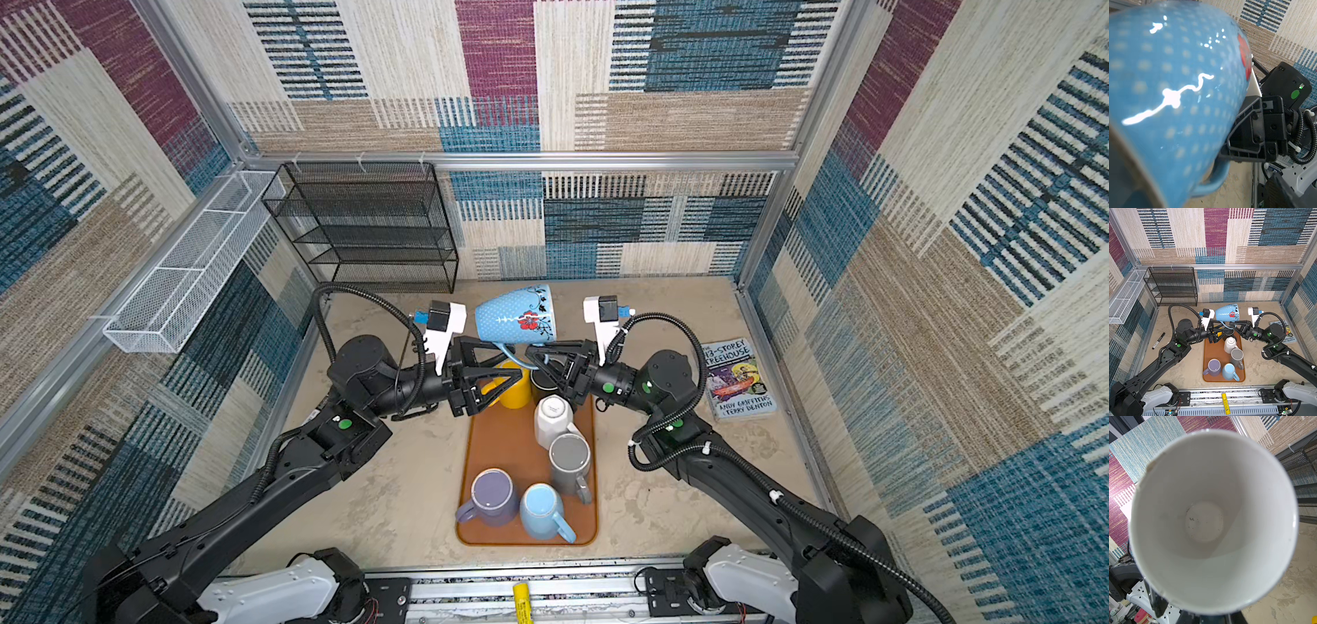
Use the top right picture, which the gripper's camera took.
The camera sees pixel (1273, 98) at a depth of 17cm.
The real-world distance between pixel (1227, 163) and pixel (1306, 165) is approximately 38cm.
In this image, the depth of pixel (1227, 163) is roughly 13cm.
The camera sees pixel (1306, 165) at a depth of 40cm.
In this image, the depth of pixel (1282, 184) is roughly 8cm.
The camera depth at pixel (1221, 22) is 8cm.
Pixel (1282, 184) and pixel (1203, 38) sit about 8cm from each other.
